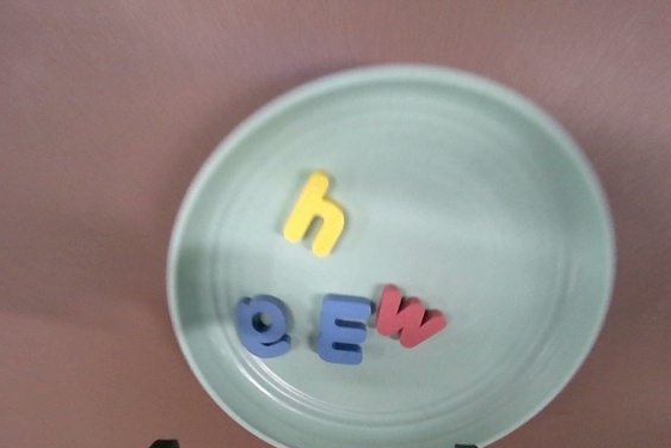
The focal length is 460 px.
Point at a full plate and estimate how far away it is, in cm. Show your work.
Pixel: (534, 214)
Edges: (167, 268), (614, 268)
Span in the image = 614 − 167 = 447 px
True span ≈ 19.5 cm
Depth = focal length × true span ÷ span in the image = 460 × 19.5 ÷ 447 = 20.1 cm
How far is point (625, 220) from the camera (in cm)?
22.4
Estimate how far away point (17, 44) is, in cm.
18.5
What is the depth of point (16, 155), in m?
0.20
